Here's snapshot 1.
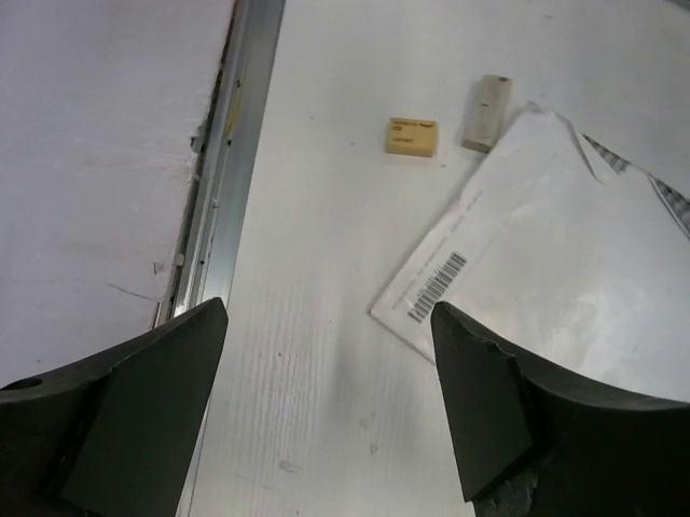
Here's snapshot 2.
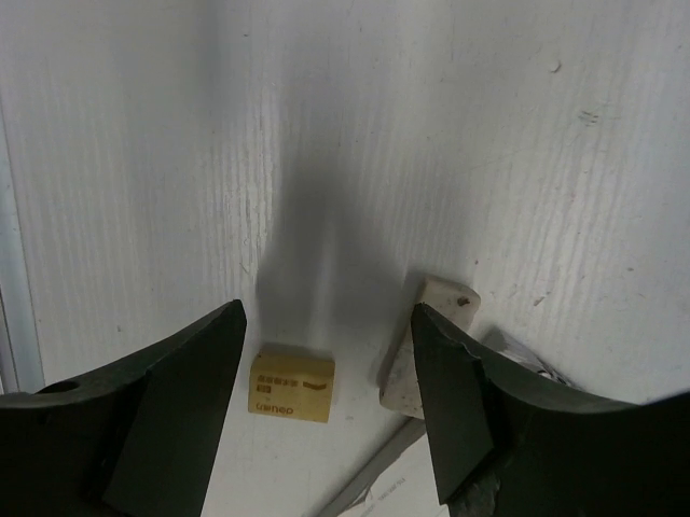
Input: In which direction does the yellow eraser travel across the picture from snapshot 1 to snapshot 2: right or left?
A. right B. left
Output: B.
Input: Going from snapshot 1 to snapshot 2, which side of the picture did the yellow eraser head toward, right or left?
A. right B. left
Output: B.
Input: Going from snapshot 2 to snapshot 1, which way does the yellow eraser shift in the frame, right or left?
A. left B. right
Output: B.
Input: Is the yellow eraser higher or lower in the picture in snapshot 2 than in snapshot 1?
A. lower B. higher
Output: A.
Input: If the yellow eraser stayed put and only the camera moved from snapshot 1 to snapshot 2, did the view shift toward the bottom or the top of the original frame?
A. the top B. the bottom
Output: A.
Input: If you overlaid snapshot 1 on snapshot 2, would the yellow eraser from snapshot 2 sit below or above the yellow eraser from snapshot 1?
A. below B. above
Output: A.
